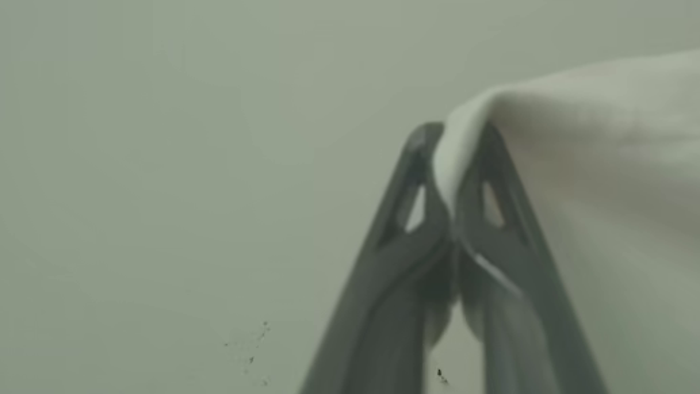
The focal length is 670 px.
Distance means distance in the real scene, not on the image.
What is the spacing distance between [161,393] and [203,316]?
0.042 meters

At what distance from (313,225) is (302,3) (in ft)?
0.358

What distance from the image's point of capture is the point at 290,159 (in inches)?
12.97

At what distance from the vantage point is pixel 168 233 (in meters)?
0.342

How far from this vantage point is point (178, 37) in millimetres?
347

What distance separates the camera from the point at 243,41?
0.337m

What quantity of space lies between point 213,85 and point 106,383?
147 millimetres

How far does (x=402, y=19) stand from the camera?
320mm

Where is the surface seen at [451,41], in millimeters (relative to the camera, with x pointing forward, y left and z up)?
(310, -48, 75)

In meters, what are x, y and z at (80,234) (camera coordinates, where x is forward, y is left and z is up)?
(0.354, 0.127, -0.016)

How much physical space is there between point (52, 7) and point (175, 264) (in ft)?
0.494

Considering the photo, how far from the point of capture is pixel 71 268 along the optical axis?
35.4 cm

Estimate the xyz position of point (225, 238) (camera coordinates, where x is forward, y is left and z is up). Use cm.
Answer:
(33.6, 5.6, -1.8)

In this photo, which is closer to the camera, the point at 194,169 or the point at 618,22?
the point at 618,22

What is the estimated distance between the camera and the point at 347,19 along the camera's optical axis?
1.069ft

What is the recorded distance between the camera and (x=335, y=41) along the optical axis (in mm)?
327

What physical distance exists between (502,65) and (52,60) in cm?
23.0

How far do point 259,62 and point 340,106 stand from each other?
0.047 meters

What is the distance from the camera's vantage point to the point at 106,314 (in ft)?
1.142
